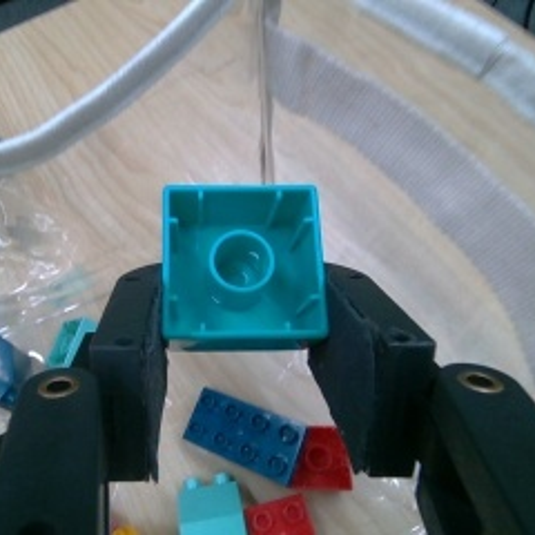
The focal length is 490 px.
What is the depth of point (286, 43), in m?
0.17
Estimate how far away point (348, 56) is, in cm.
41.1
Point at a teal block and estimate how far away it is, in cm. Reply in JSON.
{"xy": [210, 502], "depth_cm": 23.9}
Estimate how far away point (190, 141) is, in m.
0.38
